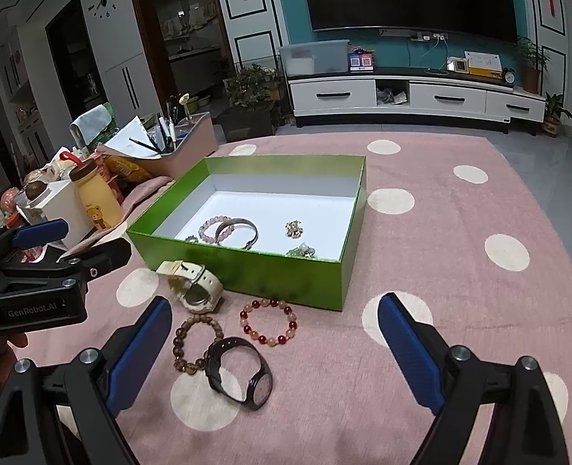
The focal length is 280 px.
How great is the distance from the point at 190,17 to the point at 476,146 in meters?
4.370

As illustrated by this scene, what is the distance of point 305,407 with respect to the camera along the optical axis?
0.199 meters

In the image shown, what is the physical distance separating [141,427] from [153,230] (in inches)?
10.40

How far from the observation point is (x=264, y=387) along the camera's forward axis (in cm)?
20.6

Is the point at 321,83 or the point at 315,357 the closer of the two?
the point at 315,357

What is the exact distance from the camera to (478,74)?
4.764 feet

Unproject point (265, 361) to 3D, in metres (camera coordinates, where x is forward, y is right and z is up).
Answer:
(0.227, -0.018, -0.115)

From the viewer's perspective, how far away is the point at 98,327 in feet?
0.941

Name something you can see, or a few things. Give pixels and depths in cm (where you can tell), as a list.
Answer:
- brown bead bracelet (196,345)
- white watch (193,285)
- green box (254,276): 27.4 cm
- red bead bracelet (267,322)
- black watch (240,372): 23.3 cm

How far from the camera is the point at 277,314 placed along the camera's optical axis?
0.279m

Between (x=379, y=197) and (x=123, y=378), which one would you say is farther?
(x=379, y=197)

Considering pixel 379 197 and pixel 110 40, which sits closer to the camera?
pixel 379 197

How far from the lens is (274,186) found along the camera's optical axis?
0.445 meters

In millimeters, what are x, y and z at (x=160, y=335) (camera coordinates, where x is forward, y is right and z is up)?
(99, -51, -43)

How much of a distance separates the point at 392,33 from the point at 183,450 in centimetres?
231.9

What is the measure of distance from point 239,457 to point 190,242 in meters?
0.214

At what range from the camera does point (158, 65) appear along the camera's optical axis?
2.170 meters

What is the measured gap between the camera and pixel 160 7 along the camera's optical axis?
2804 mm
